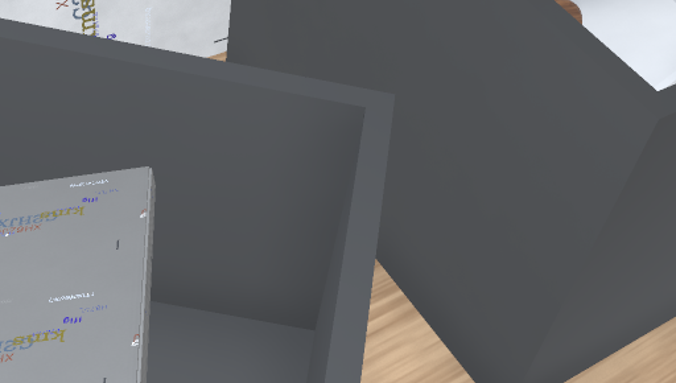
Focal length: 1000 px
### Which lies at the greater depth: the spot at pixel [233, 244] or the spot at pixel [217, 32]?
spot at pixel [217, 32]

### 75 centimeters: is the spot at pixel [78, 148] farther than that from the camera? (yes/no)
No

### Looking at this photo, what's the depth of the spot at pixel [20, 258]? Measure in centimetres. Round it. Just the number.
37

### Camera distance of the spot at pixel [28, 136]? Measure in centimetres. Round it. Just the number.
46

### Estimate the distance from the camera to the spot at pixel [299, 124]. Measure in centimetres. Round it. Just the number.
44

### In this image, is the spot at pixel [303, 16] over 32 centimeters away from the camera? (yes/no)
Yes

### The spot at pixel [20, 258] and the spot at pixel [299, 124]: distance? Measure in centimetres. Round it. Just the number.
13

